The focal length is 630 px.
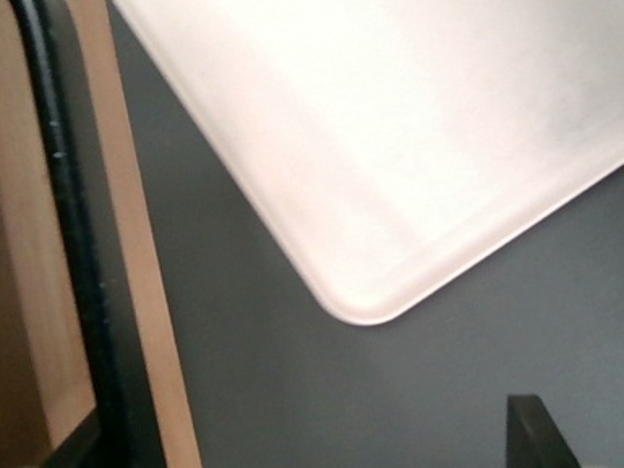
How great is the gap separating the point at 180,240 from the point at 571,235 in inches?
9.81

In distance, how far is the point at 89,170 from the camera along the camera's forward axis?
12.5 cm

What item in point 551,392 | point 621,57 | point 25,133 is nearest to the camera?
point 25,133

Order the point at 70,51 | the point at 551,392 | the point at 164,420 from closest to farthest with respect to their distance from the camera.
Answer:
the point at 70,51 < the point at 164,420 < the point at 551,392

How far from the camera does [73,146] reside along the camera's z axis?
122 mm

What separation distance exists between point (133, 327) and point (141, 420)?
0.74 inches

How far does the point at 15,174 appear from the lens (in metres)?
0.162

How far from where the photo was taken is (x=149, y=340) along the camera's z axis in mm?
201

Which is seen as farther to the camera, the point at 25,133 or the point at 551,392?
the point at 551,392

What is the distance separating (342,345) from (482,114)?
0.171 meters

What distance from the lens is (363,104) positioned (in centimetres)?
38.6

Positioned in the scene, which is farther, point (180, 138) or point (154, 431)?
point (180, 138)

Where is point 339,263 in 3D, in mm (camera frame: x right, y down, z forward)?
(18, 18, 400)

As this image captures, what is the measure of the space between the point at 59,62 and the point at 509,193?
0.307 metres

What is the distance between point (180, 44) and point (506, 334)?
10.94 inches

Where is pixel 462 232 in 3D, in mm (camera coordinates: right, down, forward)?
(94, -1, 385)

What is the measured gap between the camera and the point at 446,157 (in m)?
0.381

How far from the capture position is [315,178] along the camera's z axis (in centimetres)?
39.7

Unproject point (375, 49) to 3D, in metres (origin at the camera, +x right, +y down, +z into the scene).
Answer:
(0.040, -0.115, 0.381)

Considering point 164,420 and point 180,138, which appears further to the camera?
point 180,138

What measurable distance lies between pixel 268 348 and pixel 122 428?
0.292 m

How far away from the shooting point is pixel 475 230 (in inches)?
15.10

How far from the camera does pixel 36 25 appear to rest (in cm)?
12.1
